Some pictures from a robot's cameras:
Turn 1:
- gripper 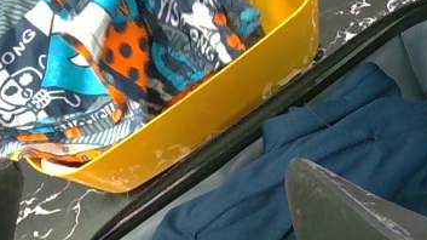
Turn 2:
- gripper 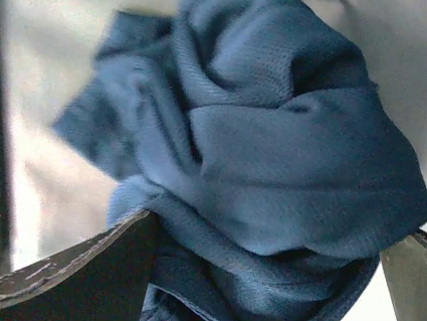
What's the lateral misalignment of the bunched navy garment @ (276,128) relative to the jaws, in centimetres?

Close to 0.4 centimeters right.

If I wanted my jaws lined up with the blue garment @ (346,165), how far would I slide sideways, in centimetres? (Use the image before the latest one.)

12.5 centimeters right, roughly.

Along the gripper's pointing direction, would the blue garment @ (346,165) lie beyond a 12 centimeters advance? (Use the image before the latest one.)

Nope

